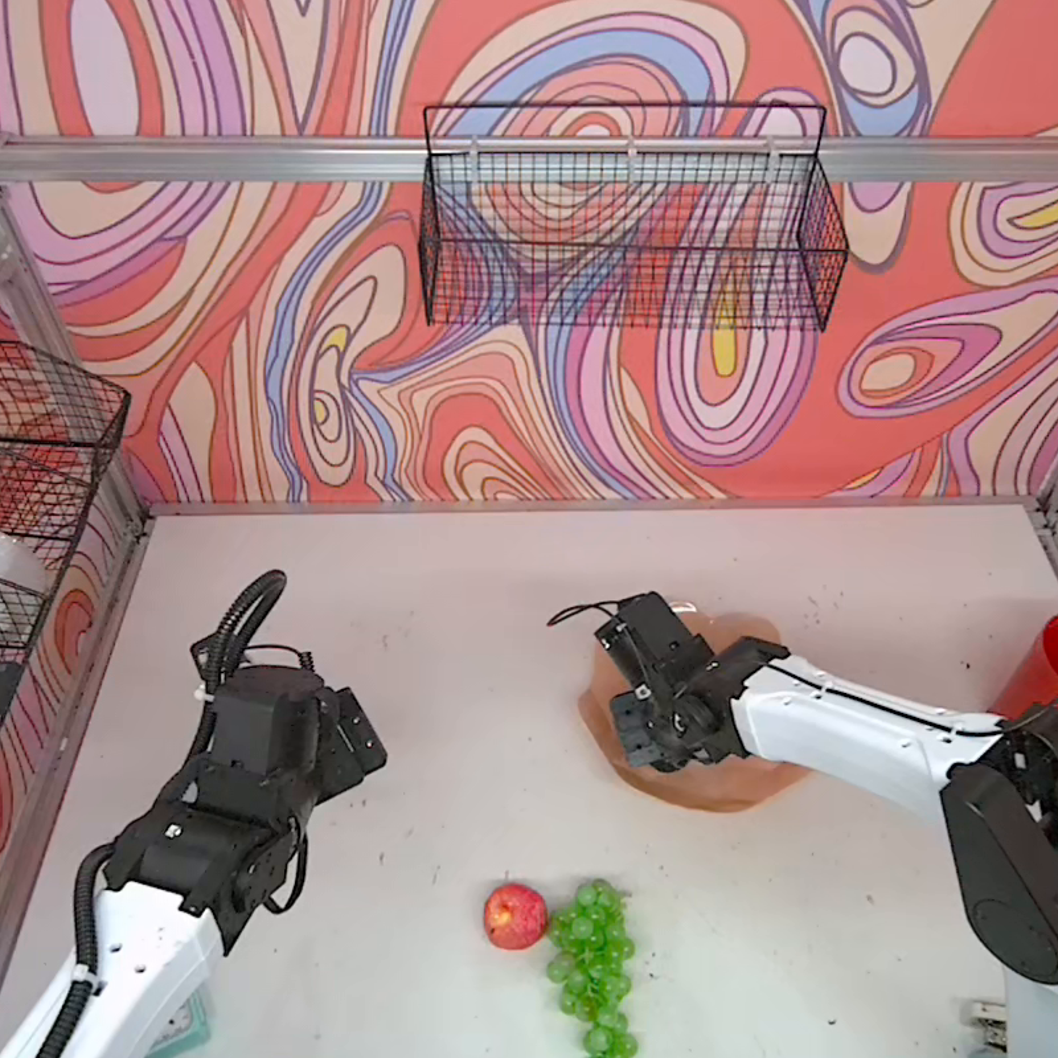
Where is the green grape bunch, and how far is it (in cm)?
(589, 935), 82.4 cm
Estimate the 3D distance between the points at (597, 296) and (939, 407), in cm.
44.7
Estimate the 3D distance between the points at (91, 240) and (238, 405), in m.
0.234
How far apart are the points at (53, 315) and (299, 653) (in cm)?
59.8
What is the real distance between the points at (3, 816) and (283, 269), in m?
0.635
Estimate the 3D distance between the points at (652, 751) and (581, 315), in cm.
51.3
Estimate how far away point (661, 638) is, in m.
0.759
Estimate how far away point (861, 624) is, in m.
1.124
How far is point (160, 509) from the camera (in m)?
1.249
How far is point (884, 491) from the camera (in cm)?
127.9
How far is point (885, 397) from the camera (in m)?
1.177
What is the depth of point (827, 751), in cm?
62.4
